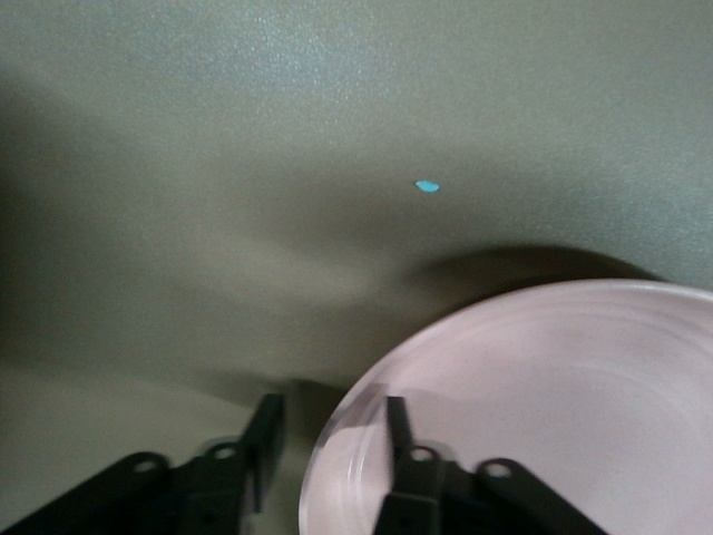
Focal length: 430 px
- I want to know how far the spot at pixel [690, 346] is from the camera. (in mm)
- It's 149 mm away.
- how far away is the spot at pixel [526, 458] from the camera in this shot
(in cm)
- Approximately 16.9 cm.
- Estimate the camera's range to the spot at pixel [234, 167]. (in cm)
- Estimated at 14.8 cm.
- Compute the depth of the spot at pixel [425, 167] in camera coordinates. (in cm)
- Around 14.4 cm.
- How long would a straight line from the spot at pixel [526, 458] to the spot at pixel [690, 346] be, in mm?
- Somewhere around 72 mm.
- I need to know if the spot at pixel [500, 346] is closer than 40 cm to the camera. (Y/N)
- Y
